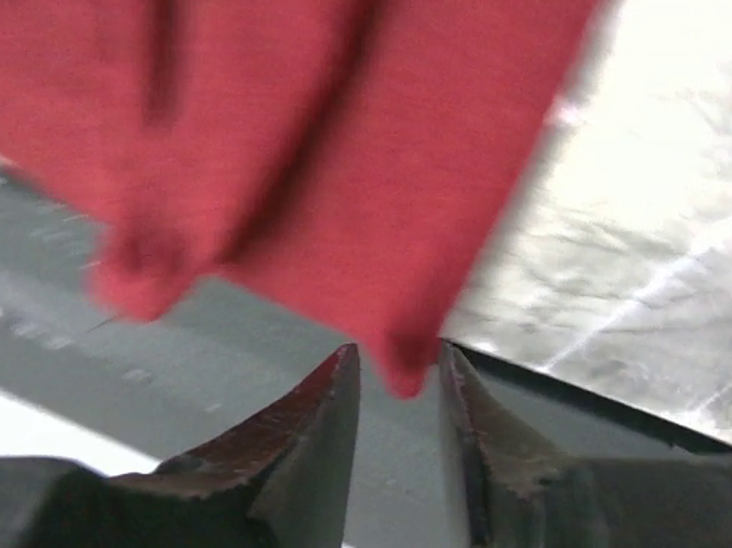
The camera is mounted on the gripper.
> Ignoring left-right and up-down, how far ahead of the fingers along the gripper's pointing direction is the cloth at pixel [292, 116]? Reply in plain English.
Depth-wise, along the approach, the cloth at pixel [292, 116] lies in front of the fingers by 4 centimeters.
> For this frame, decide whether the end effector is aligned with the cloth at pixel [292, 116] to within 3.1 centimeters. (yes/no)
no
